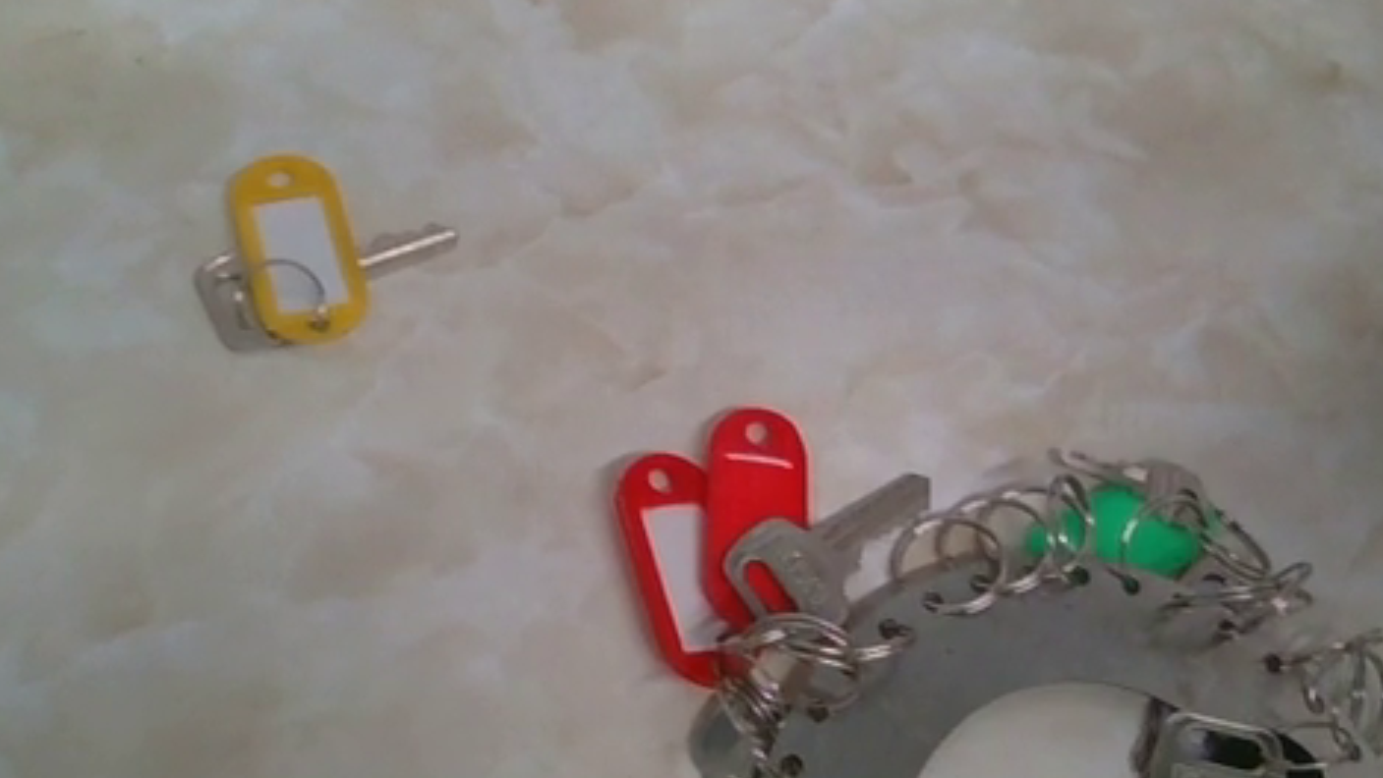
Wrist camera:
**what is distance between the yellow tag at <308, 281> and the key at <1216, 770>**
0.209m

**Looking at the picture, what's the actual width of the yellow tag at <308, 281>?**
0.022m

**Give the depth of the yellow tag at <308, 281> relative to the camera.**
0.238m

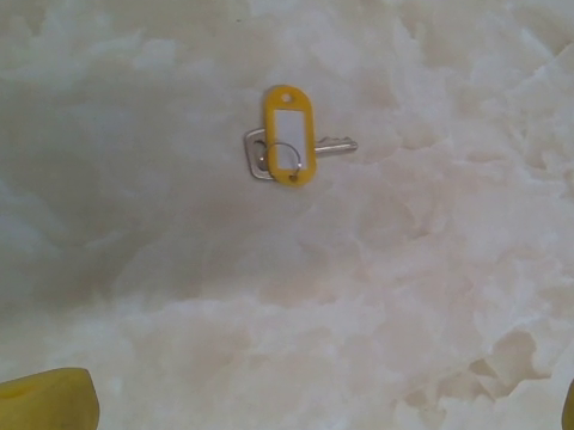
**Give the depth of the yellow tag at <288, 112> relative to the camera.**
0.218m

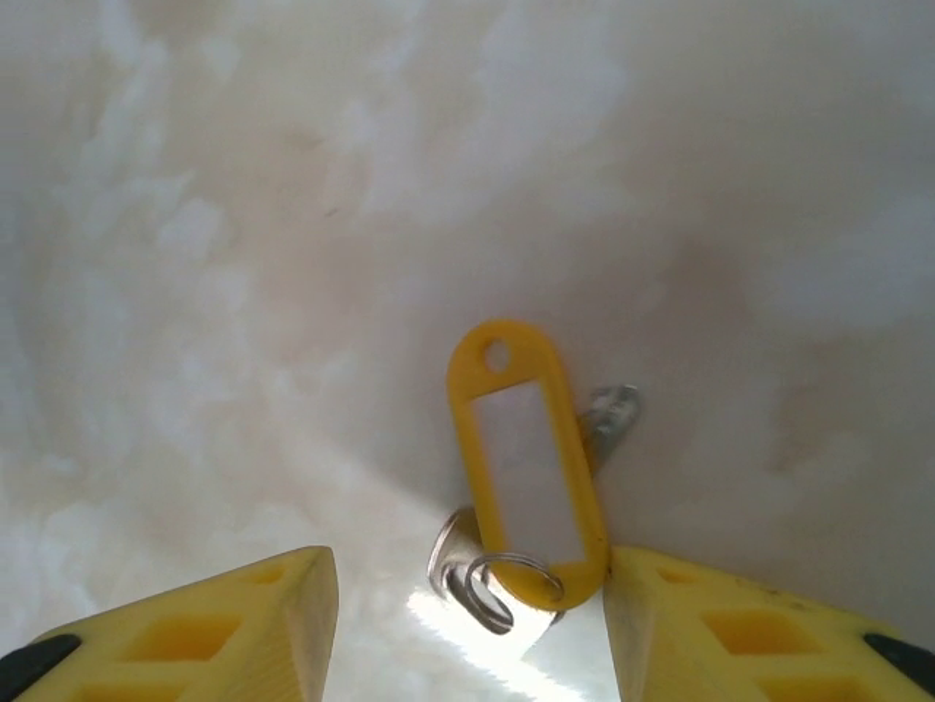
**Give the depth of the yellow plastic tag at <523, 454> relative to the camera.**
0.099m

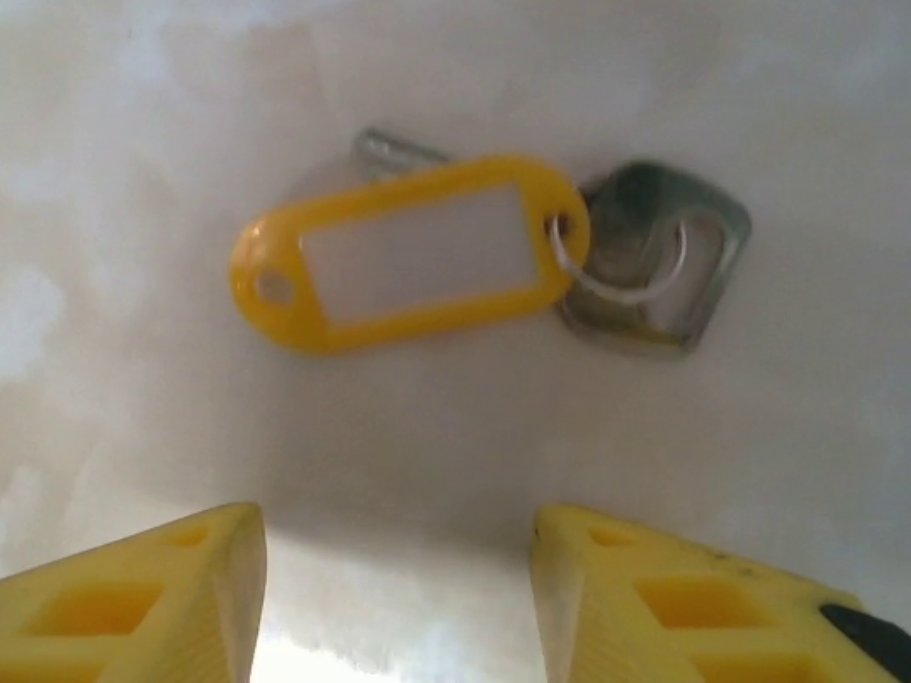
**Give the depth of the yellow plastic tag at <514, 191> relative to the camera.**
0.084m

